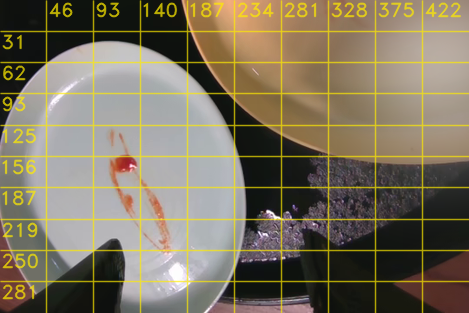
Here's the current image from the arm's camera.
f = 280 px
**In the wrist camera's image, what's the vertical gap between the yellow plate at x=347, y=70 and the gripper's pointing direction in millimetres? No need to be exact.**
Up: 53 millimeters

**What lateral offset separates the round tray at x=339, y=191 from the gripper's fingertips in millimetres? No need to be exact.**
Right: 69 millimeters

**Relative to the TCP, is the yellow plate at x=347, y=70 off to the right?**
Yep

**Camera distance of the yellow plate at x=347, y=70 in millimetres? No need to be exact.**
129 millimeters

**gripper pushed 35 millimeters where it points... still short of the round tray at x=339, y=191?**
Yep

